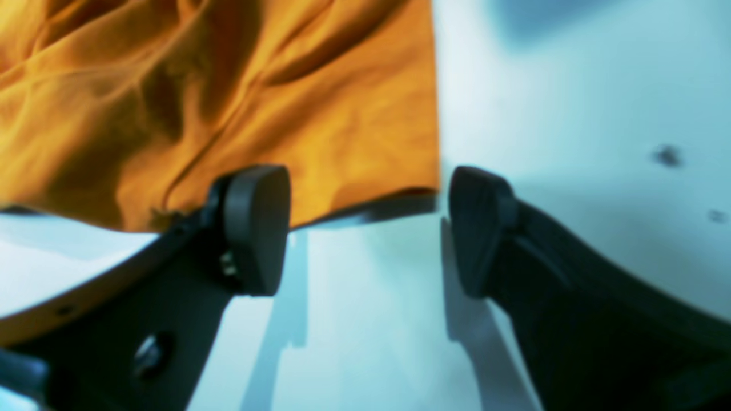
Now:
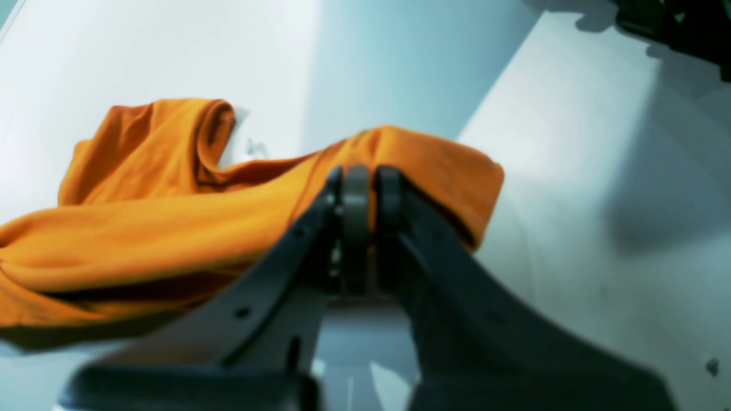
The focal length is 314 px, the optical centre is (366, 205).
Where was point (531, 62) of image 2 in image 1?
out of view
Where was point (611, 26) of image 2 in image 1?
out of view
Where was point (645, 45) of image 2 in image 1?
out of view
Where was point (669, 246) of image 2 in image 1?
[586, 28]
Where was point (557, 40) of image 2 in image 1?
out of view
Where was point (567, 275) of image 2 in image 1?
[471, 98]
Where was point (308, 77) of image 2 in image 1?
out of view
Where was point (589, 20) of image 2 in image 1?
out of view
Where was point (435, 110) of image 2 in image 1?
out of view
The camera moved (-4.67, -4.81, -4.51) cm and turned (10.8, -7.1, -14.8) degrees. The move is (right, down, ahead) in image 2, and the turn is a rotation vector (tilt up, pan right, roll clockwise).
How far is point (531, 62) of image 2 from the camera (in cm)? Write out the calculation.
In image 1: out of view, so can't triangulate
Depth ≈ 24.0 cm
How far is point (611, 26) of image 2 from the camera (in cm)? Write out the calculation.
In image 1: out of view, so can't triangulate
Depth ≈ 23.5 cm
